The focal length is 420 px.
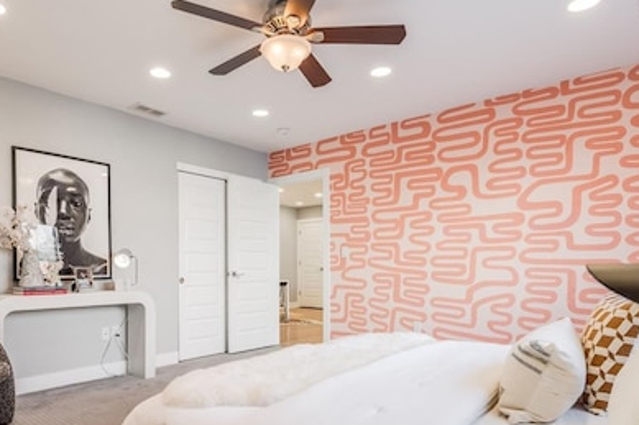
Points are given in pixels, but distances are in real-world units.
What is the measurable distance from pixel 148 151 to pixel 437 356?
3.31 meters

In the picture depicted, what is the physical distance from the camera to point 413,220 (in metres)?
4.31

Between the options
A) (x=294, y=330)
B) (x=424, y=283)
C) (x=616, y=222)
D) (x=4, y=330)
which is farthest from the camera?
(x=294, y=330)

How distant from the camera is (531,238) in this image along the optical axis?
373cm

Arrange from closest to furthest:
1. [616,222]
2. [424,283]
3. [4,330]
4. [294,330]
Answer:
[4,330] → [616,222] → [424,283] → [294,330]

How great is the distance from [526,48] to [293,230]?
24.0ft

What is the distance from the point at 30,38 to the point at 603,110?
13.3 ft

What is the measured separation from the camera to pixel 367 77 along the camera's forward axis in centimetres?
343

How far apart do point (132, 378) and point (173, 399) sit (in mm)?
2652

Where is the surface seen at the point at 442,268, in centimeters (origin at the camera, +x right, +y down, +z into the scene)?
(111, 55, 410)

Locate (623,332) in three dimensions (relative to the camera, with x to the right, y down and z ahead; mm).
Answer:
(1009, 417, 1544)

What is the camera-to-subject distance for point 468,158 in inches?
161

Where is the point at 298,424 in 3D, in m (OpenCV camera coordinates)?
(-0.07, 0.62, 1.17)

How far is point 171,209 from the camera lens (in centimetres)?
424

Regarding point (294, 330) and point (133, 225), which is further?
point (294, 330)

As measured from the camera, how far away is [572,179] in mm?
3623

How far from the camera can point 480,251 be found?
12.9 ft

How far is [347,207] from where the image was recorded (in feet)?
15.6

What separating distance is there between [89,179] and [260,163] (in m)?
2.23

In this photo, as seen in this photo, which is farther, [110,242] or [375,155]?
[375,155]

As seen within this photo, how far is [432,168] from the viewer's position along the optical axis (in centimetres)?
426

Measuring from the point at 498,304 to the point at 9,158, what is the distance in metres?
4.19

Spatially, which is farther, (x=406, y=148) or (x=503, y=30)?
(x=406, y=148)
